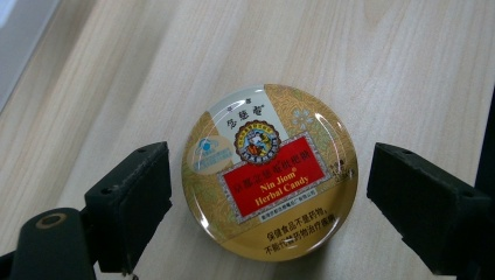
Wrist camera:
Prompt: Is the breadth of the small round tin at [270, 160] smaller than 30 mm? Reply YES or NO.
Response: NO

